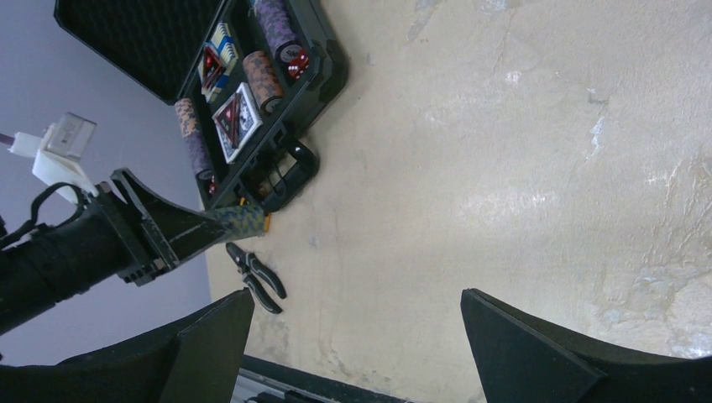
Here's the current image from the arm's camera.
Prompt: Is the handle at (268, 302) less than 300 millimeters from the gripper's fingertips?
Response: nope

